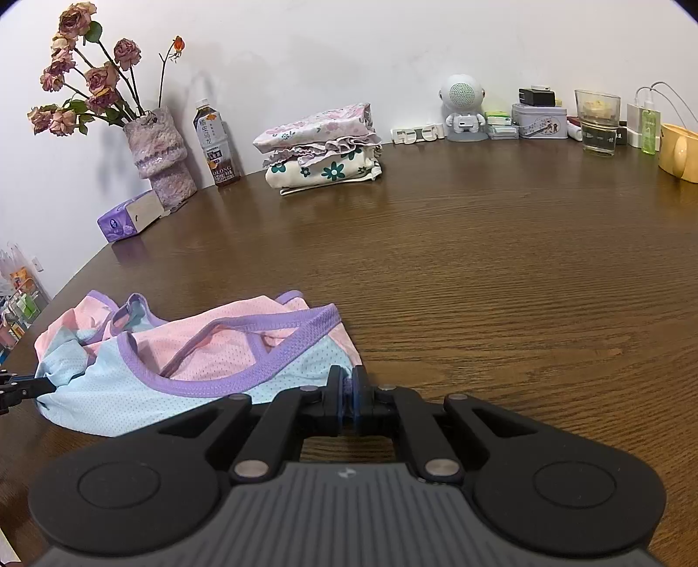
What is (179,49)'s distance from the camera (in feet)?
1.476

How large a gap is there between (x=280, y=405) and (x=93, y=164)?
1.155 metres

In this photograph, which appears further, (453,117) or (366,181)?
(453,117)

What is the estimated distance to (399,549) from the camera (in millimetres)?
37

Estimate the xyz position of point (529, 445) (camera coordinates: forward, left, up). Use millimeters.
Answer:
(58, -39, -33)

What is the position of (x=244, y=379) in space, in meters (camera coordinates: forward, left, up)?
(0.171, 0.058, -0.047)

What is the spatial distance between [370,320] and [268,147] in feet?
1.121

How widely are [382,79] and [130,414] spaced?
0.681 metres

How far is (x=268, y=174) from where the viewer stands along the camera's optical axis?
0.465m

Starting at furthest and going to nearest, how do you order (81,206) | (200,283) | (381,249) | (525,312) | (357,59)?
(81,206) → (357,59) → (200,283) → (381,249) → (525,312)

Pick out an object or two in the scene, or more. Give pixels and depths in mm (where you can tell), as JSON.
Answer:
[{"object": "tin", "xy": [540, 120], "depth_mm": 478}, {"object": "glass", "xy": [597, 122]}]

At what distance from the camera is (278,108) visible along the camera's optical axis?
0.626 m

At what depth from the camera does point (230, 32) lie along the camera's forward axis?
0.514 m

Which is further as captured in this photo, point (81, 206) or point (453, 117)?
point (81, 206)

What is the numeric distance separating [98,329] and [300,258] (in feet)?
0.804

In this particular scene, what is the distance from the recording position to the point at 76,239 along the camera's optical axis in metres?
0.974

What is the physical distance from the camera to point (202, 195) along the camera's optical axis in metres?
0.684

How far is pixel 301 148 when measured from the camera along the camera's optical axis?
43.9 cm
